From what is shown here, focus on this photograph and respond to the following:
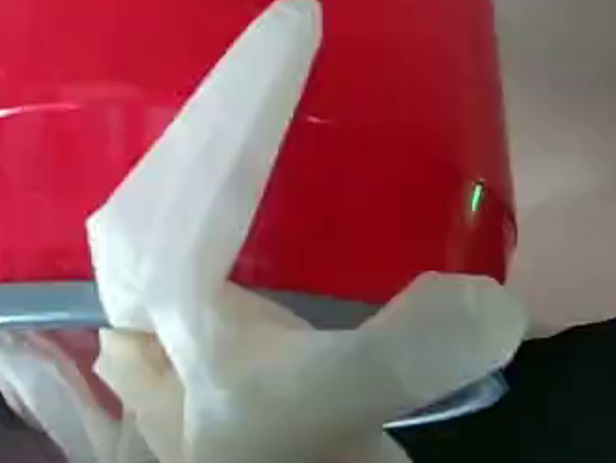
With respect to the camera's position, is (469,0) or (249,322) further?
(469,0)

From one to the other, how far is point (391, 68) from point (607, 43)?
10.79 inches

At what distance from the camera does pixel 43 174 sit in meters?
0.130

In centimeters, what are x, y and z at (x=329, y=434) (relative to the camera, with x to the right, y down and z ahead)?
(0.3, 3.2, 11.6)

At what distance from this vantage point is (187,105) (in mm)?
119

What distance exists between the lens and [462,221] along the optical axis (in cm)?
15.7

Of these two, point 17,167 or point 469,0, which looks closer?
point 17,167

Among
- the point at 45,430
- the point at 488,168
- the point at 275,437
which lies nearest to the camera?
the point at 275,437

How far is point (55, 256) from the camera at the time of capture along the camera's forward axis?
12.9 cm

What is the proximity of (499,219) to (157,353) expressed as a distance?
8.8cm

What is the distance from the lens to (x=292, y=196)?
135mm

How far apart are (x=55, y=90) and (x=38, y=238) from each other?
0.027 m

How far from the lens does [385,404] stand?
119 mm

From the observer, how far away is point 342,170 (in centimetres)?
14.0

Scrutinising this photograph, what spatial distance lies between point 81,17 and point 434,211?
0.080m

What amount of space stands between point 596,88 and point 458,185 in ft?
0.970

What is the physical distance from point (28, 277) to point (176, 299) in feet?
0.113

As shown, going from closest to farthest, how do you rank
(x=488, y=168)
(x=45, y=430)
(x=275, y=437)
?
(x=275, y=437) < (x=45, y=430) < (x=488, y=168)

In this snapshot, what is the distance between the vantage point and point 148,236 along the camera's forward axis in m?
0.115

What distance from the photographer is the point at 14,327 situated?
131mm

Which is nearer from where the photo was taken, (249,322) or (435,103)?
(249,322)

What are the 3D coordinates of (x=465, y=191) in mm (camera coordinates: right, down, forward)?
(34, -9, 157)

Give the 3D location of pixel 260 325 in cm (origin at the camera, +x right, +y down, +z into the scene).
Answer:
(-0.8, 1.5, 11.7)
